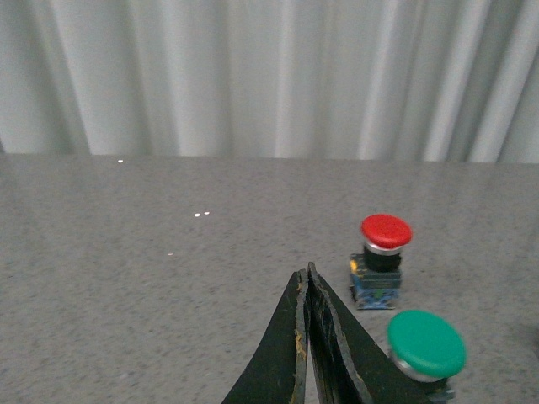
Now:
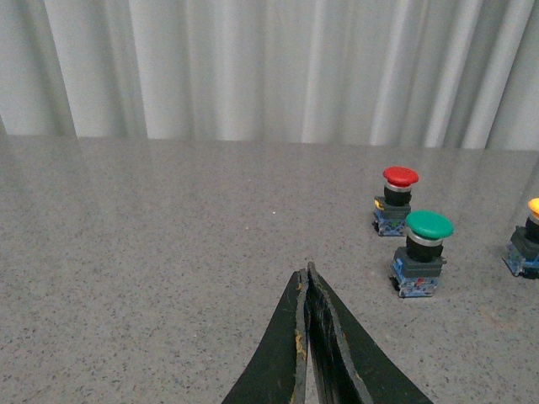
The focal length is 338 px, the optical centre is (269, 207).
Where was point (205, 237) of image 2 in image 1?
[110, 312]
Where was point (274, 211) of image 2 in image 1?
[218, 264]
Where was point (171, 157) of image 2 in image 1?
[111, 180]
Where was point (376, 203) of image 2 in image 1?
[352, 262]
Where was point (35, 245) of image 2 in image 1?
out of view
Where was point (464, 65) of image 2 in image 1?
[473, 61]
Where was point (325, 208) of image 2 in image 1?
[288, 257]
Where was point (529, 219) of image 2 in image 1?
out of view
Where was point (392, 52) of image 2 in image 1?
[382, 46]
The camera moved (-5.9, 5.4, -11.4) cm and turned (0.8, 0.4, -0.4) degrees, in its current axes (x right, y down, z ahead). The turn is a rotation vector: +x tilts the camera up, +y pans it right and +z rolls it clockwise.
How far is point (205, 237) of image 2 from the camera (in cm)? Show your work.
In image 1: (110, 312)
Lens distortion: small
Without the rotation = (110, 312) rotated by (-0.8, -0.4, 0.4) degrees = (106, 316)
Parallax in x = 106 − 205 = -99 px
Pixels from centre = 106 − 269 = -163 px
Depth = (focal length × move right − pixels from centre × move ahead) / parallax = (338 × (-5.9) − (-163) × (-11.4)) / (-99) = (-1994.2 − 1858.2) / (-99) = -3852.4 / (-99) = 38.9 cm
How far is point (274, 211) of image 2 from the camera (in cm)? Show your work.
In image 1: (218, 264)
Lens distortion: small
Without the rotation = (218, 264) rotated by (-0.8, -0.4, 0.4) degrees = (215, 269)
Parallax in x = 215 − 274 = -59 px
Pixels from centre = 215 − 269 = -54 px
Depth = (focal length × move right − pixels from centre × move ahead) / parallax = (338 × (-5.9) − (-54) × (-11.4)) / (-59) = (-1994.2 − 615.6) / (-59) = -2609.8 / (-59) = 44.2 cm
